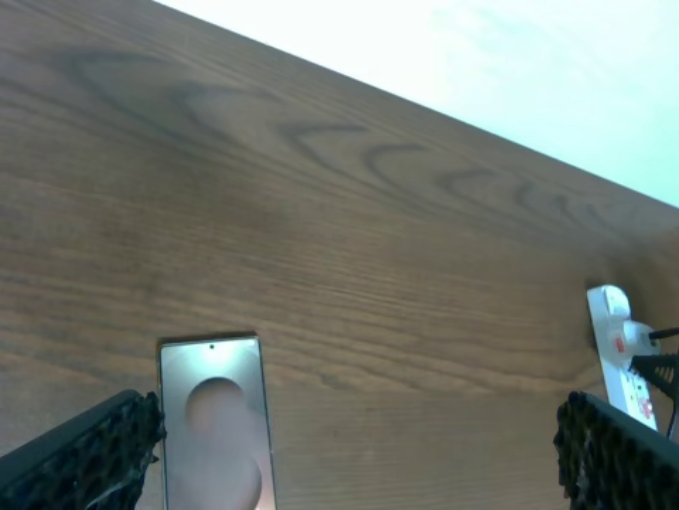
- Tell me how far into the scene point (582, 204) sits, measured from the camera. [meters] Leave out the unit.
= 0.693
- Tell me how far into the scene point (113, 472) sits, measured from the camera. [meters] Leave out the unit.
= 0.084
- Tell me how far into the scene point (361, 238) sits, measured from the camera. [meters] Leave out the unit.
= 0.471
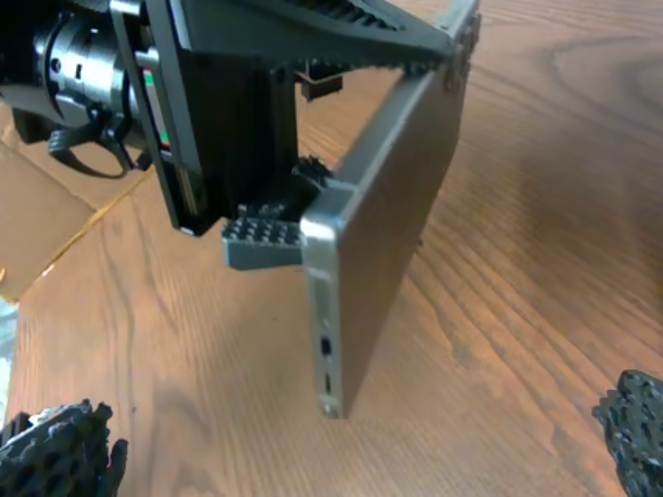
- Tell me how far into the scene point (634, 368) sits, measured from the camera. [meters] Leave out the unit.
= 0.254
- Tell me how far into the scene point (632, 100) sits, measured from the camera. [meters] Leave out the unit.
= 0.360
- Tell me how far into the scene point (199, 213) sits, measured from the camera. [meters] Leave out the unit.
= 0.216
